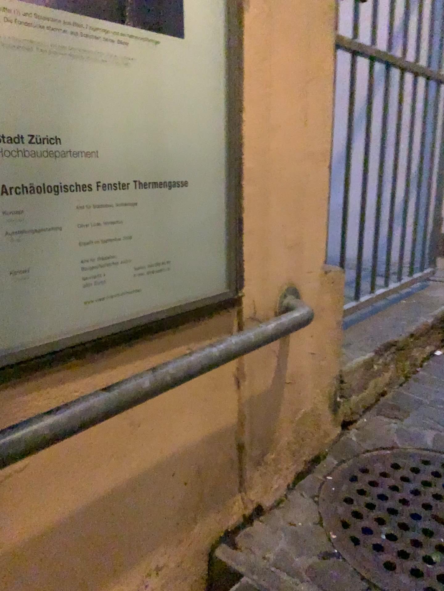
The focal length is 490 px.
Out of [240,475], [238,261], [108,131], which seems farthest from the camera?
[240,475]

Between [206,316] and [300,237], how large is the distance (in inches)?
12.9

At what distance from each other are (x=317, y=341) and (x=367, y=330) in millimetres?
526

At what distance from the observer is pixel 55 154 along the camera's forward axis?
645mm

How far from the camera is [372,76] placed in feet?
7.91

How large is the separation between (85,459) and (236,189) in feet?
1.75

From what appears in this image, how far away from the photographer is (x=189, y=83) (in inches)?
31.0

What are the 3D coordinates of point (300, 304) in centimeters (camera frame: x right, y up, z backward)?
(18, -4, -110)

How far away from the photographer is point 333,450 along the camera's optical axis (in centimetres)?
137

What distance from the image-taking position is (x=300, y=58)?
3.32 feet

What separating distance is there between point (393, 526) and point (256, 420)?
39 centimetres

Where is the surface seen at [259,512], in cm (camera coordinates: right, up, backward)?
(9, -51, -113)

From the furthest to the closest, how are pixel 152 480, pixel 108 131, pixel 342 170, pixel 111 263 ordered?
pixel 342 170
pixel 152 480
pixel 111 263
pixel 108 131

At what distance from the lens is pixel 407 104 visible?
89.2 inches

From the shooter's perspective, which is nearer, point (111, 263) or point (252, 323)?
point (111, 263)

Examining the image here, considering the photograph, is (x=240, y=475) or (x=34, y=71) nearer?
(x=34, y=71)

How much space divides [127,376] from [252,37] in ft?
2.12

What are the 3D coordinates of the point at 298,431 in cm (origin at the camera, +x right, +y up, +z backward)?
(20, -36, -125)

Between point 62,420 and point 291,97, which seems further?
point 291,97

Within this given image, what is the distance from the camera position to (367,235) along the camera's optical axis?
2.57 metres

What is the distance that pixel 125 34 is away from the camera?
679 millimetres

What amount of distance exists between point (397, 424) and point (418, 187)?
3.90 ft

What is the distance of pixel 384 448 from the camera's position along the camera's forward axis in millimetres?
1394
